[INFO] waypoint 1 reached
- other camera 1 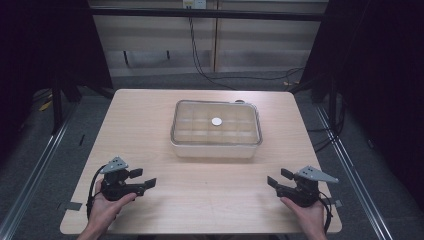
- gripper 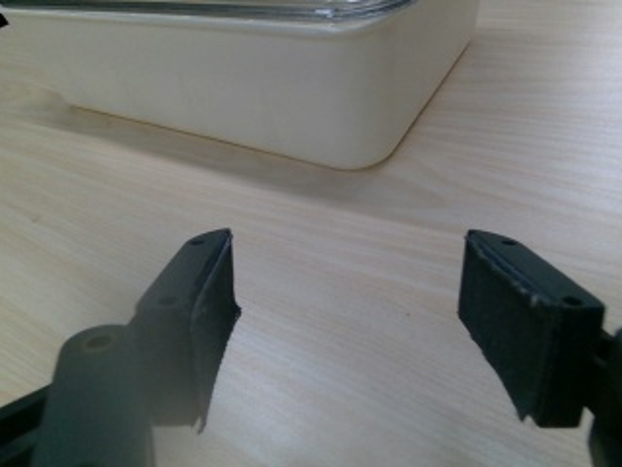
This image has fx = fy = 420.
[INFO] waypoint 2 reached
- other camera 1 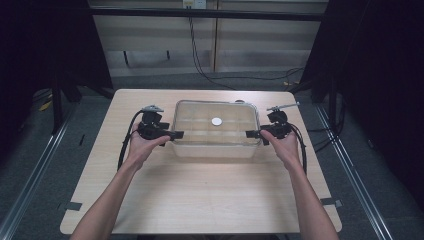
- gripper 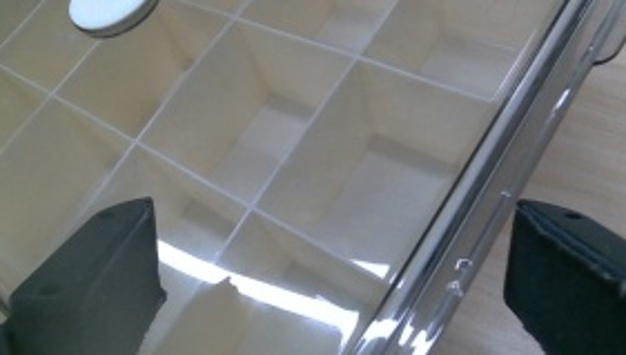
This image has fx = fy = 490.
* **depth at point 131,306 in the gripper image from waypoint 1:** 18.3 cm
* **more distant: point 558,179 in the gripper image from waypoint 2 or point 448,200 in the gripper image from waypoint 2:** point 558,179 in the gripper image from waypoint 2
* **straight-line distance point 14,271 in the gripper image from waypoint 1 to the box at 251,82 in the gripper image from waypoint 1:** 15.2 cm
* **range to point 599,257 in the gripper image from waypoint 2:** 7.5 cm
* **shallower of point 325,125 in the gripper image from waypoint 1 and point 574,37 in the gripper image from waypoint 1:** point 325,125 in the gripper image from waypoint 1
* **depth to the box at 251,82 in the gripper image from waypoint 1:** 20.4 cm
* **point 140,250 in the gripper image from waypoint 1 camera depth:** 20.7 cm
